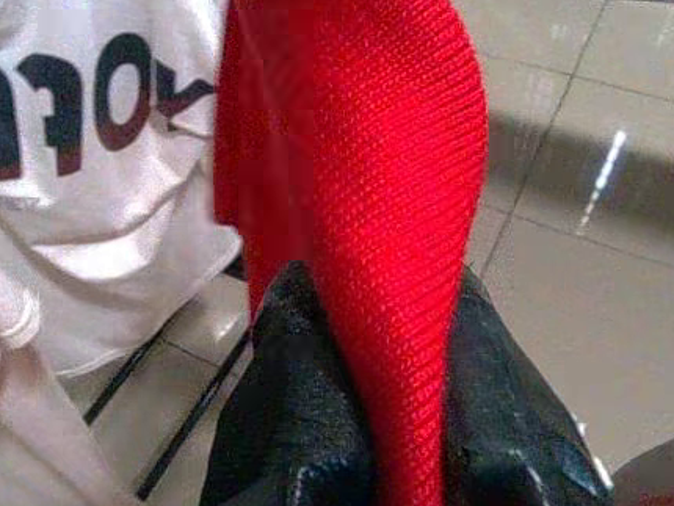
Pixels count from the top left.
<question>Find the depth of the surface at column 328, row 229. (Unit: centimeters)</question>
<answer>6.2 cm.</answer>
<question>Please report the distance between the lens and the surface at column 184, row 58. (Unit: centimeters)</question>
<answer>53.1 cm.</answer>
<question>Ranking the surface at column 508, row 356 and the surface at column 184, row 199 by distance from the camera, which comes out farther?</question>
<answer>The surface at column 184, row 199.</answer>
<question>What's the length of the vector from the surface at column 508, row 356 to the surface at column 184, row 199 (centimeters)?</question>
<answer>63.2 cm.</answer>
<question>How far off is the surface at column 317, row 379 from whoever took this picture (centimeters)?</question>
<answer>6.1 cm.</answer>
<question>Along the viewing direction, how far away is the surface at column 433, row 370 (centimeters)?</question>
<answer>6.0 cm.</answer>
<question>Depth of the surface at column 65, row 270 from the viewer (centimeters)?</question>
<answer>61.4 cm.</answer>
